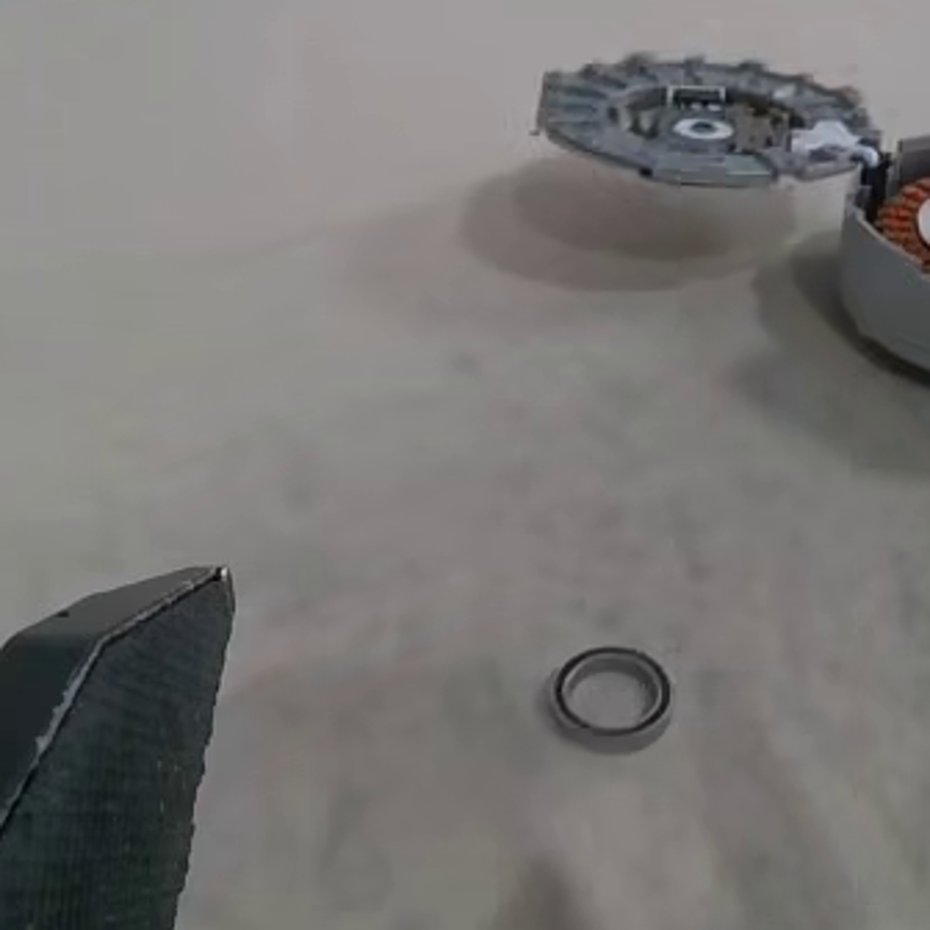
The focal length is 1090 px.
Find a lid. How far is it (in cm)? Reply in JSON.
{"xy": [685, 120], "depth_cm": 30.5}
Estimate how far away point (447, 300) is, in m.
0.30
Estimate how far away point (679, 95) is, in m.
0.32
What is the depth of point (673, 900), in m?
0.15
